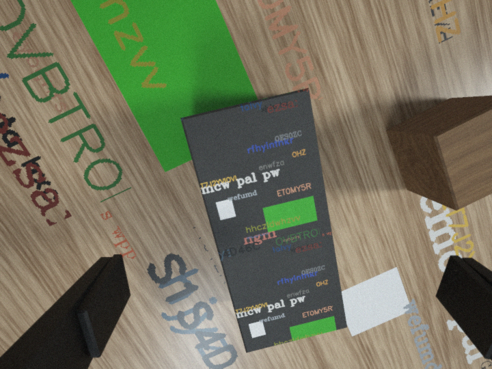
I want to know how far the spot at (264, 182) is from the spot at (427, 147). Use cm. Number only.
7.3
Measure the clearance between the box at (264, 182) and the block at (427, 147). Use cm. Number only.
4.8
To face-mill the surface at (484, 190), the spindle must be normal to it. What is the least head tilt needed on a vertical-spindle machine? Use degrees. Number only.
0
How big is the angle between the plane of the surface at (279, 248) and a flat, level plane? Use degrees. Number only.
0
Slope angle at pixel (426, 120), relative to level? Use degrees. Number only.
90
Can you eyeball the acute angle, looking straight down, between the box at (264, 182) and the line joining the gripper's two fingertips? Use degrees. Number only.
77
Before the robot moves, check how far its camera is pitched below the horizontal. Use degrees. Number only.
75
